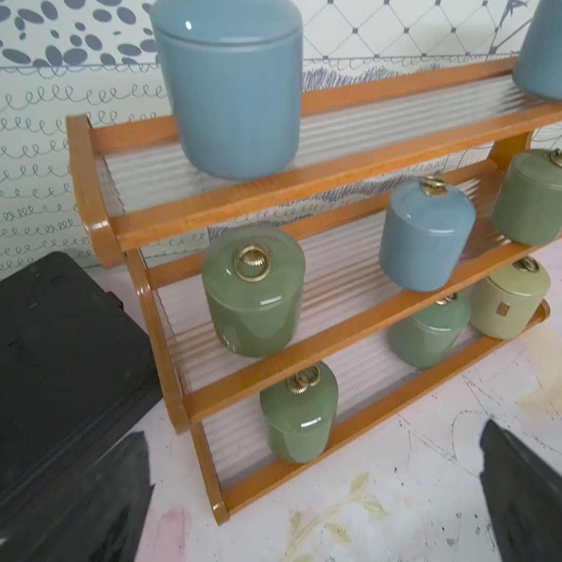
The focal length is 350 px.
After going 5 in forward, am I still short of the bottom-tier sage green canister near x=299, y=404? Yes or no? yes
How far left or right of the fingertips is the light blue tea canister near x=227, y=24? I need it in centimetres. It's 4 cm to the left.
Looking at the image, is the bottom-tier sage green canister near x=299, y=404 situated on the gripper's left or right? Left, judging by the image.
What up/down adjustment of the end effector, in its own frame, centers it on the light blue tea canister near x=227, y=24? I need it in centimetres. In the gripper's own frame, the vertical correction needed to align with the light blue tea canister near x=227, y=24 is 10 cm up.
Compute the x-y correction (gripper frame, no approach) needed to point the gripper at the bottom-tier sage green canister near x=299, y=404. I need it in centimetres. Shift 2 cm to the left and 16 cm down.
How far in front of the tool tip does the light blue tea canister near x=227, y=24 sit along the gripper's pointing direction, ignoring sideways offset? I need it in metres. 0.12 m ahead.
